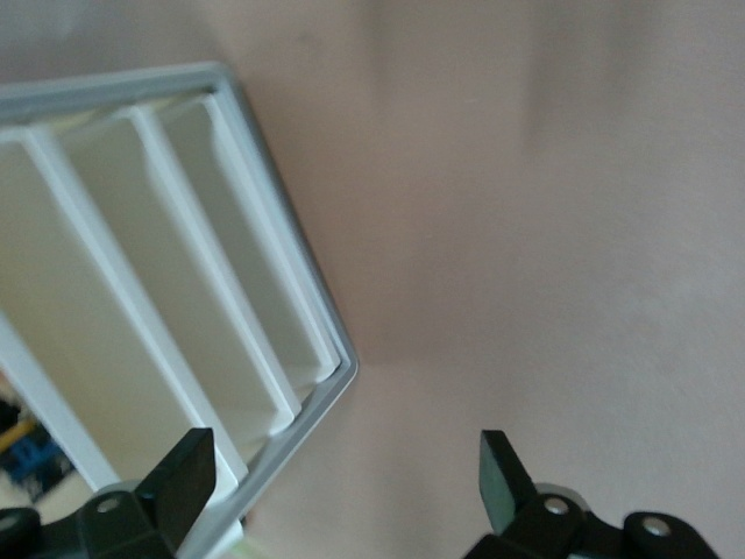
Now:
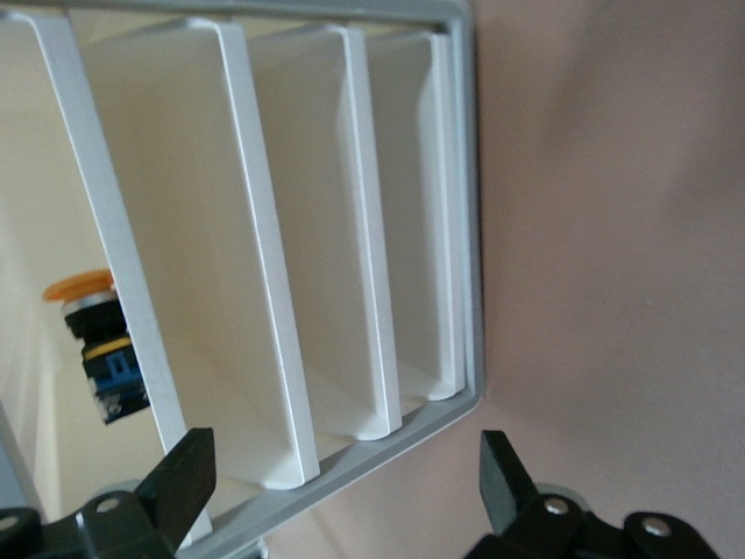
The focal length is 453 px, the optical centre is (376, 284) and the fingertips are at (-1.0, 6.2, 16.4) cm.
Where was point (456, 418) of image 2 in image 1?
[344, 387]
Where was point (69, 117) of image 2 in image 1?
out of view
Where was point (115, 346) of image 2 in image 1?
[15, 434]
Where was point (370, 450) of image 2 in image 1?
[284, 438]
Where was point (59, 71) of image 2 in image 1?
out of view
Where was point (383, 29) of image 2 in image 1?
[165, 101]
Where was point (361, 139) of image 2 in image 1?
[178, 188]
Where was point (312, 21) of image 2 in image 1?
[104, 108]
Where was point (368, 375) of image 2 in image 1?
[259, 383]
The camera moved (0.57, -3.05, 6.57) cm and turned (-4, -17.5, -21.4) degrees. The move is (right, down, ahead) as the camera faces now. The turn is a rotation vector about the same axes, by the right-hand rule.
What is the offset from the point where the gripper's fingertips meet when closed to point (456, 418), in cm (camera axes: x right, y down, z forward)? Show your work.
Same point in image 1: (344, 387)
Lens distortion: small
Without the rotation = (344, 387) rotated by (4, 17.5, 21.4) degrees = (451, 363)
Disparity in y = 363 - 418 = -55 px
Pixels from centre = 363 - 284 = 79 px
Depth = (focal length * move down - pixels from centre * move ahead) / disparity = (453 * (-3.05) - 79 * 6.57) / (-55) = (-1381.65 - 519.03) / (-55) = -1900.68 / (-55) = 34.6 cm
Right of the camera = (x - centre x) * depth / focal length = (456 - 376) * 34.6 / 453 = 6.1 cm
Down from the camera = (y - centre y) * depth / focal length = (418 - 284) * 34.6 / 453 = 10.2 cm
Offset = (right, down, depth) - fingertips = (6.1, 10.2, 34.6) - (-1.0, 6.2, 16.4) = (7.1, 4.0, 18.2) cm
Between the fingers? no
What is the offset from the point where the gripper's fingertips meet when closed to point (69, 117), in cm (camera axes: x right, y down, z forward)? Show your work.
Same point in image 1: out of view, so can't triangulate
Depth: about 17.3 cm
Right of the camera: about -11.9 cm
Down from the camera: about -6.5 cm
Offset = (right, down, depth) - fingertips = (-11.9, -6.5, 17.3) - (-1.0, 6.2, 16.4) = (-10.9, -12.7, 0.9) cm
Between the fingers? no
